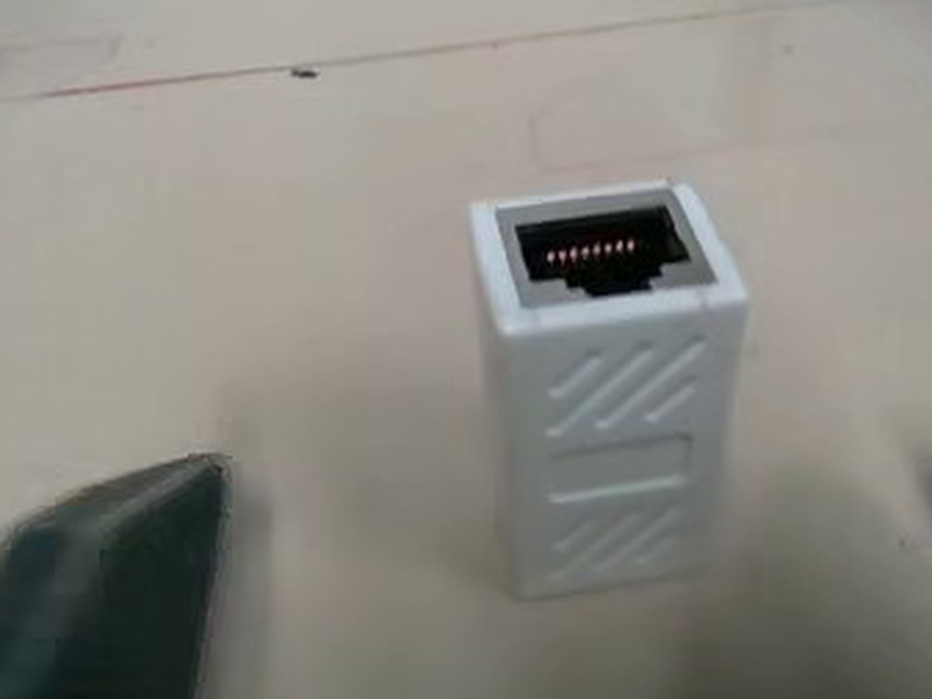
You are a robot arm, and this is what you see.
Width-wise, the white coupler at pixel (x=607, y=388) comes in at 20 millimetres.
